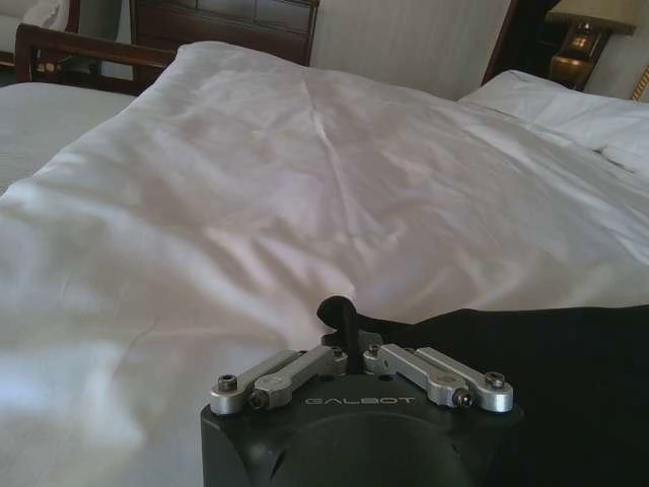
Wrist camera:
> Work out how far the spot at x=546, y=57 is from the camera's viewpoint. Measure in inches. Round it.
124 inches.
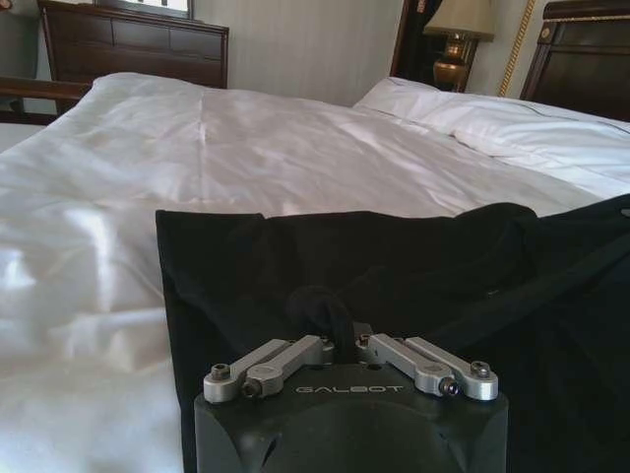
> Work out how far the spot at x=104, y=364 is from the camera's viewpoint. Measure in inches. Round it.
9 inches.
